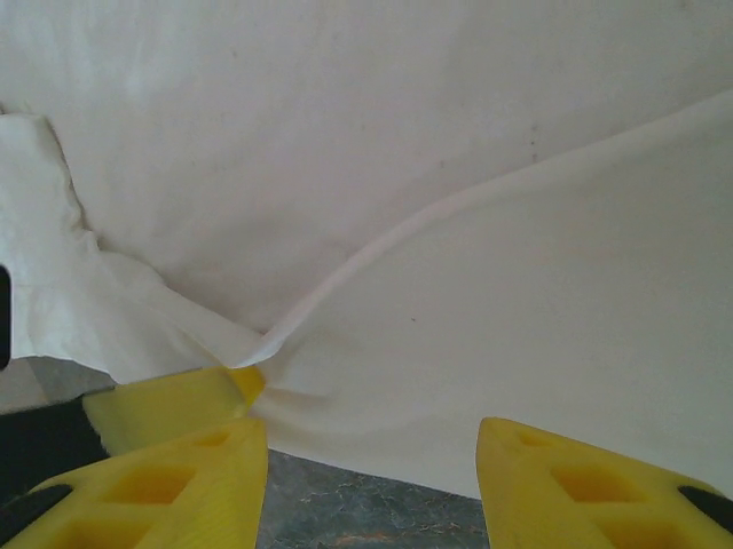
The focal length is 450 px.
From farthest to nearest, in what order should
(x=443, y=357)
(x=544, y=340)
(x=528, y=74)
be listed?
(x=443, y=357) > (x=544, y=340) > (x=528, y=74)

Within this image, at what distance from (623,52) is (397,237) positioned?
0.082m

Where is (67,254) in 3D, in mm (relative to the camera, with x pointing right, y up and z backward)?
(-238, 13, -347)

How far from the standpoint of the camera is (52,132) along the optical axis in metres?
0.288

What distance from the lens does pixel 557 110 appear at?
0.362 feet

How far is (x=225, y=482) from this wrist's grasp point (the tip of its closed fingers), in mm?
33

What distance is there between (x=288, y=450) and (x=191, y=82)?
0.195 m

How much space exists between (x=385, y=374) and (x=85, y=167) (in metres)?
0.230

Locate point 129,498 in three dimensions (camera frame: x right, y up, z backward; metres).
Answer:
(-0.037, -0.035, -0.069)

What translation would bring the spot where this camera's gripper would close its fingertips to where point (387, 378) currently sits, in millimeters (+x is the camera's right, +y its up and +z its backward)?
(6, -9, -89)

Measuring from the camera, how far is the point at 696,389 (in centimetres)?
11.5

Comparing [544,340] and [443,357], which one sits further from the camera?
[443,357]

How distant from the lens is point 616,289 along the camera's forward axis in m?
0.118

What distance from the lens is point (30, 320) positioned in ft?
1.526

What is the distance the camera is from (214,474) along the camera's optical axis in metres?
0.067

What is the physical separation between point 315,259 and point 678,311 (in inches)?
4.85

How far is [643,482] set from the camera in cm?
6.5

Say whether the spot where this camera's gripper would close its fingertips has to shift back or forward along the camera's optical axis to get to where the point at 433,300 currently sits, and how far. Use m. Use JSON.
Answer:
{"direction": "forward", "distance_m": 0.061}

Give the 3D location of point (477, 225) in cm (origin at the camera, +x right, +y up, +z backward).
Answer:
(3.2, 1.3, -13.5)

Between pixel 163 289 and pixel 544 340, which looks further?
pixel 163 289

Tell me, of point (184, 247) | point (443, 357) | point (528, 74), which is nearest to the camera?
point (528, 74)

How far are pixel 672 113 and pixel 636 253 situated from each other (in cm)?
3.3

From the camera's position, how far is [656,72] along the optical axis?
0.316ft

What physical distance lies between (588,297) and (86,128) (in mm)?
276

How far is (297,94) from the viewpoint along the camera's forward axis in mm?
157

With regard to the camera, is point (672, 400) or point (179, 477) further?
point (672, 400)

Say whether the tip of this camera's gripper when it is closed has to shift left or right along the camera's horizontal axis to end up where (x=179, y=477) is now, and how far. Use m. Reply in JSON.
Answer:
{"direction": "left", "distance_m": 0.031}
